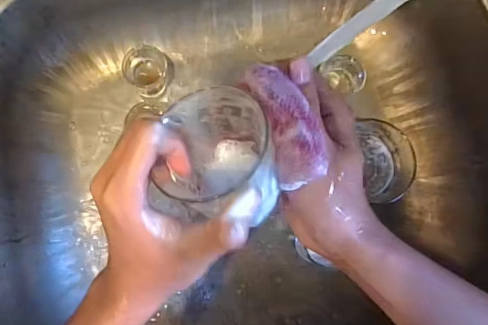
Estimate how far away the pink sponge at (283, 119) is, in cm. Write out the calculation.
Edges: (264, 64), (305, 185)
Actual size ~ 7.5 cm
Size in pixels = sqrt((305 - 264)**2 + (185 - 64)**2) = 128 px
Focal length ~ 420 px
Distance from the camera = focal length * actual size / size in pixels = 420 * 7.5 / 128 = 24.6 cm
